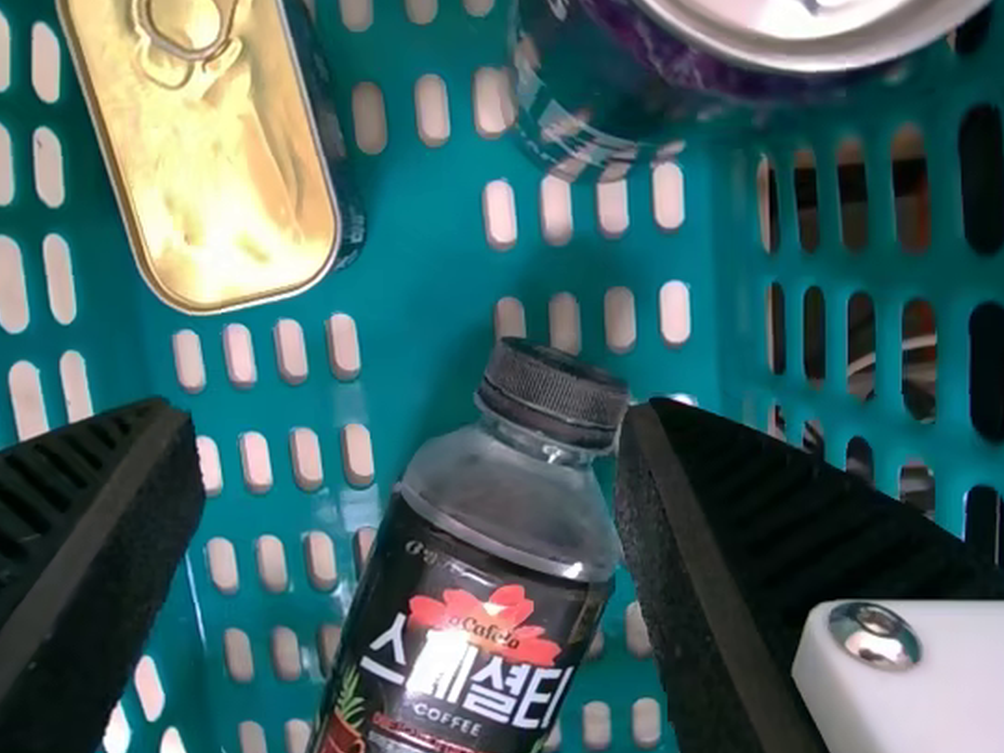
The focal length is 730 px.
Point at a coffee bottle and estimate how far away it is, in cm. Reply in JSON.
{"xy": [471, 634], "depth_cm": 18.2}
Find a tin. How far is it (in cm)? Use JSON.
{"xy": [209, 123], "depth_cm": 18.4}
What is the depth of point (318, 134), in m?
0.185
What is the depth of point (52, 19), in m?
0.210
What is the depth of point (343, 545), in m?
0.254
